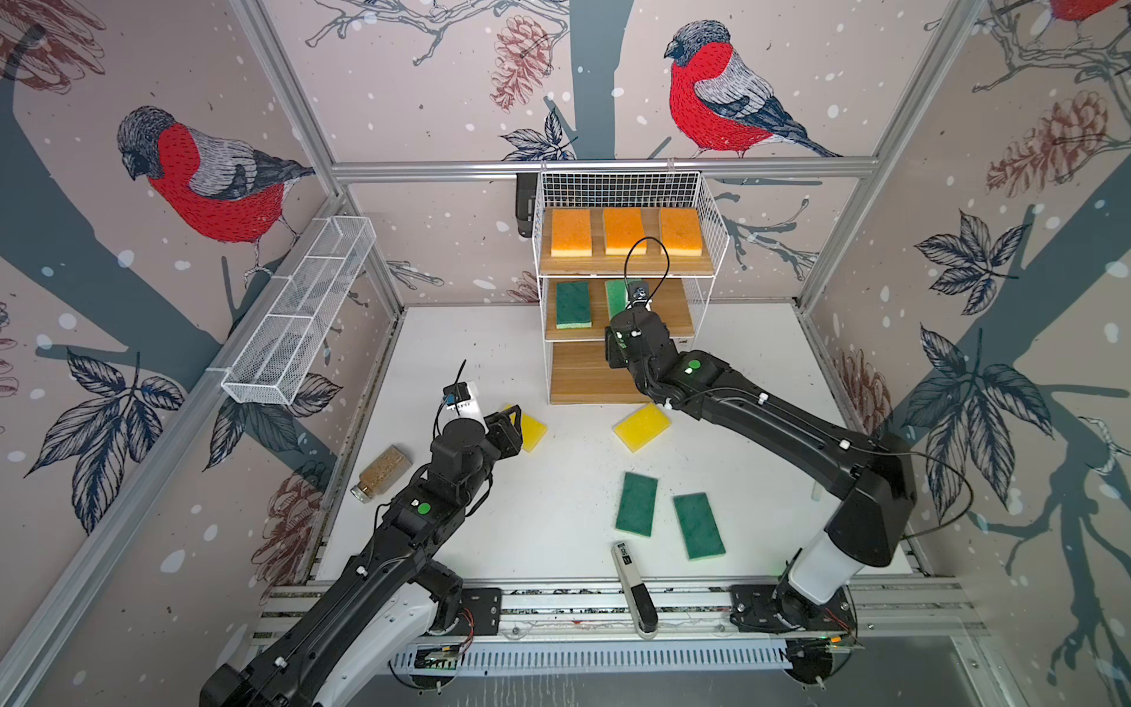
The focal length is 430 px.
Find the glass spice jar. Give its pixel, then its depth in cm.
(389, 467), 87.8 cm
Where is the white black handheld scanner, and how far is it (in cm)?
(644, 616), 69.2 cm
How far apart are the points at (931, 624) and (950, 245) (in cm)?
65.8
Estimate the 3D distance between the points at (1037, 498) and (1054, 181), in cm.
44.6
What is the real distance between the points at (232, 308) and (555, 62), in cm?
72.3
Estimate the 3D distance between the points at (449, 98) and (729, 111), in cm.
57.4
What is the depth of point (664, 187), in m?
0.804
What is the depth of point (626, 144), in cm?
94.5
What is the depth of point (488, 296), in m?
1.258
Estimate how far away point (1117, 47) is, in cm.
52.2
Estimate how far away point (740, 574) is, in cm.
79.0
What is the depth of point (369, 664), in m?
0.528
